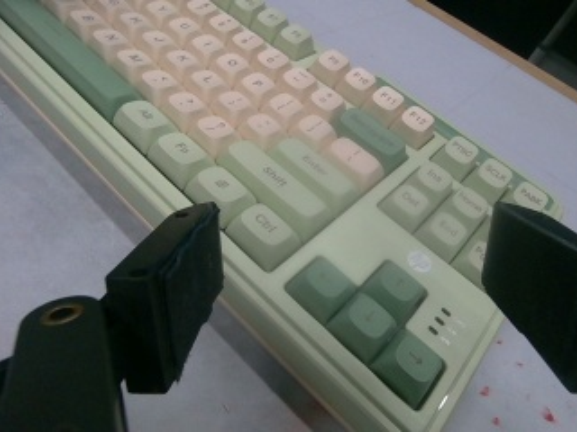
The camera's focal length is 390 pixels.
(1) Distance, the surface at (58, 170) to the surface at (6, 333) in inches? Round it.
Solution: 3
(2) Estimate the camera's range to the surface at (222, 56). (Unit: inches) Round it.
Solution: 8
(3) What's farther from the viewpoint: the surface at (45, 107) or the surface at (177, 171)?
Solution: surface at (45, 107)
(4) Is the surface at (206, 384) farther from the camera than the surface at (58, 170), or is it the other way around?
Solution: surface at (58, 170)
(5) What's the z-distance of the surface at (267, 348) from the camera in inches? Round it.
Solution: 5
